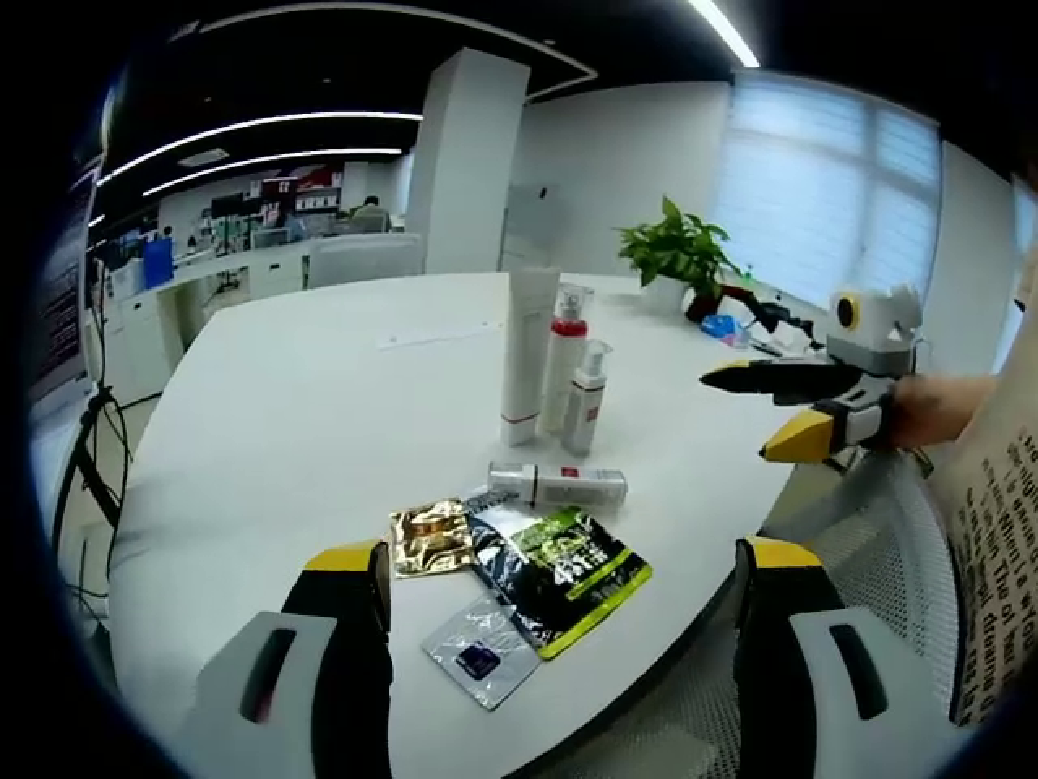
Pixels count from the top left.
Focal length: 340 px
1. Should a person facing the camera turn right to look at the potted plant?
no
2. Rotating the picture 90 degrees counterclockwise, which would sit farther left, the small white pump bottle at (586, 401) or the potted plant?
the potted plant
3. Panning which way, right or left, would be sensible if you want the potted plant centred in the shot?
right
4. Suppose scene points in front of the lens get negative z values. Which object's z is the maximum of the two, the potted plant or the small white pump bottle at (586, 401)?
the small white pump bottle
